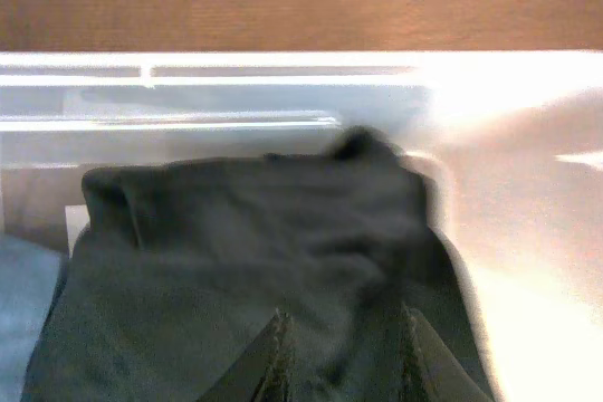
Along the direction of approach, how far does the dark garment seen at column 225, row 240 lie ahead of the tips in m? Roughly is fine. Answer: 0.07
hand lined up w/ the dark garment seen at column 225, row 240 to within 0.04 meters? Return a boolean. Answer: false
